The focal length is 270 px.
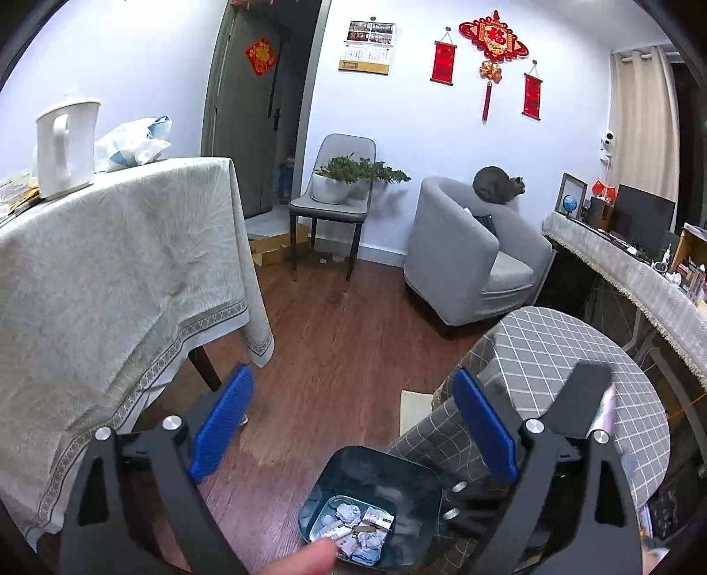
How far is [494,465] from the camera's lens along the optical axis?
0.229ft

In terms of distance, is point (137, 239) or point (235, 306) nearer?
point (137, 239)

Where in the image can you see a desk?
(619,261)

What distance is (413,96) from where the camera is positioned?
1320mm

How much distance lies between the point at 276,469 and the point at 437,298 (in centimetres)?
96.3

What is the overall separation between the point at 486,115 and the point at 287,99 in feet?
6.358

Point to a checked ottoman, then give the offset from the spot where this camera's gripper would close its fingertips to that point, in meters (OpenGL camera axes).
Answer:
(572, 359), offset (0.403, -0.088, -0.232)

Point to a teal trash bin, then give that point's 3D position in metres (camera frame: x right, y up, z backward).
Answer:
(376, 482), at (0.057, -0.432, -0.508)

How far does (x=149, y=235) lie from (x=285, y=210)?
2.713 metres

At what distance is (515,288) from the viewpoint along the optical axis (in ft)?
3.873

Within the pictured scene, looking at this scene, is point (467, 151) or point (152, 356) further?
point (467, 151)

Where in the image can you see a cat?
(496, 186)

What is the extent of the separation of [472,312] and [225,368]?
3.416ft

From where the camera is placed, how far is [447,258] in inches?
44.01

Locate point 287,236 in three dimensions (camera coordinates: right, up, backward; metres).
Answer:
(-0.454, 0.396, -1.865)

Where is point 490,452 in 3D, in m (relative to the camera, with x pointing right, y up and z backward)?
(0.050, -0.057, -0.076)

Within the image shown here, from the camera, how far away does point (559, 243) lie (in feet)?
4.415

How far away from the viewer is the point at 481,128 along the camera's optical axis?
133.7 centimetres

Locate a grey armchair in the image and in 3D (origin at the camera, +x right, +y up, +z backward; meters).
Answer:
[477,256], at (0.491, 0.140, -0.968)

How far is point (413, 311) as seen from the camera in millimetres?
1411

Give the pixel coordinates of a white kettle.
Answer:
(66, 141)

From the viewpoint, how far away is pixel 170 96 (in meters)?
1.123

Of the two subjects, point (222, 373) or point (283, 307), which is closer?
point (222, 373)
